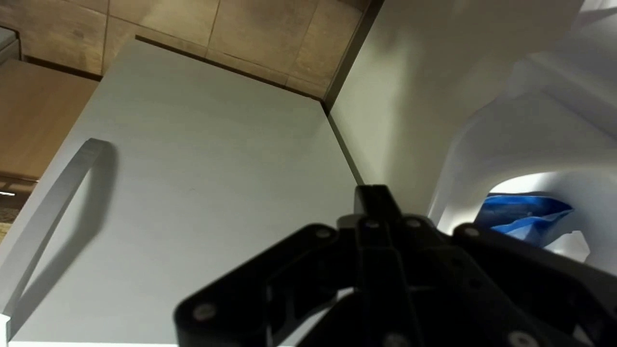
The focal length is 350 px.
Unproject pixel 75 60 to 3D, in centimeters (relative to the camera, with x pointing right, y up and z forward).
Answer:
(-88.6, 42.7, 133.2)

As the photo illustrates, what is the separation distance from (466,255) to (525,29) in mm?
861

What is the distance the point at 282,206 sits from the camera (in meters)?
0.862

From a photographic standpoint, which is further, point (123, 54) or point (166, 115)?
point (123, 54)

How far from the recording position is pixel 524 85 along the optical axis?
230 millimetres

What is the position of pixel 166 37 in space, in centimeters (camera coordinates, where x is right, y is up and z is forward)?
(-55.2, 52.4, 135.3)

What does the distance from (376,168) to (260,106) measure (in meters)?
0.462

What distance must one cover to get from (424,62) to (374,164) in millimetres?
346

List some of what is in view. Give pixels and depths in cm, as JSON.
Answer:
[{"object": "blue packet", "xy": [523, 212], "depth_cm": 28.5}]

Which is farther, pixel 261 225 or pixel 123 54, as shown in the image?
pixel 123 54

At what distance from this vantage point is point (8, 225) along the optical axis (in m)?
0.700

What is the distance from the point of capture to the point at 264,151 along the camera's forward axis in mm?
1028

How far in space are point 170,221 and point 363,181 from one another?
2.228ft

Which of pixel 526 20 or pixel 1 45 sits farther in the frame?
pixel 1 45

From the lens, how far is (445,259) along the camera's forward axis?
0.099 metres

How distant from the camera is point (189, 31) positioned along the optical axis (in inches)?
53.44

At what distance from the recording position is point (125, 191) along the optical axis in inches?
27.27

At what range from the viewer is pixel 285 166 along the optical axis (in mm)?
1016
